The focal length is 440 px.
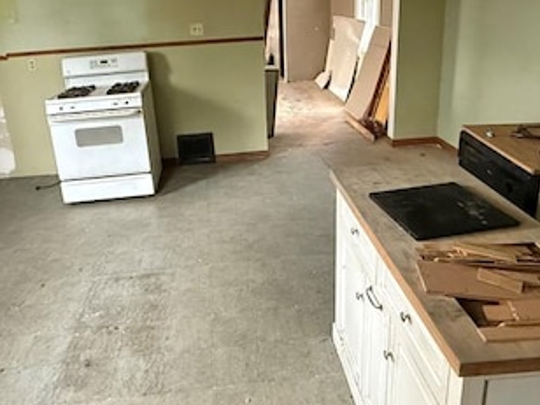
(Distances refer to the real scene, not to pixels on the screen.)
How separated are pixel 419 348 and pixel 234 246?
188 centimetres

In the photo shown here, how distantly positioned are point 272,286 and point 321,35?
5.87 m

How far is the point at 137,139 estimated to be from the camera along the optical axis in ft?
11.2

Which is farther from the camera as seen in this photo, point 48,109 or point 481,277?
point 48,109

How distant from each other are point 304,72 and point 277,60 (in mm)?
511

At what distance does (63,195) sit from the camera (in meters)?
3.53

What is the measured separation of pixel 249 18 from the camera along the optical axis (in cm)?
376

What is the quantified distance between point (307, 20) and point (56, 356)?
21.3 feet

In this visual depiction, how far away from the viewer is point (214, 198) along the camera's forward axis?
3.61 metres

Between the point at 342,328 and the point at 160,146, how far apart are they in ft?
8.81

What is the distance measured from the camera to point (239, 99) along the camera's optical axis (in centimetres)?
409

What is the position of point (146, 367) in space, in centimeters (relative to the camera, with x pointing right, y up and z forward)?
(-57, -70, 210)

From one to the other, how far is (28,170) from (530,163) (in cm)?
399

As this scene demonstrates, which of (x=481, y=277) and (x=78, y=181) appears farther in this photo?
(x=78, y=181)

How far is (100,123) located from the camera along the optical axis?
10.8 ft

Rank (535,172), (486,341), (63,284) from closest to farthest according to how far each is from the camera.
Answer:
(486,341), (535,172), (63,284)

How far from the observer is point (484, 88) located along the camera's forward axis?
368 cm

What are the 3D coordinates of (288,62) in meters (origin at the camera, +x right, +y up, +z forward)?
(0.29, 2.48, 7.42)

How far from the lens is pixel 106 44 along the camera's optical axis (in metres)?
3.67

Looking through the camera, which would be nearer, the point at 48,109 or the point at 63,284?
the point at 63,284

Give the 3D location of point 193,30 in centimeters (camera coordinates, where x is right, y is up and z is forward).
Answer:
(-70, 156, 374)

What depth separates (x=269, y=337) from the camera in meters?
2.26

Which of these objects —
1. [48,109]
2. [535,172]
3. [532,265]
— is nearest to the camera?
[532,265]
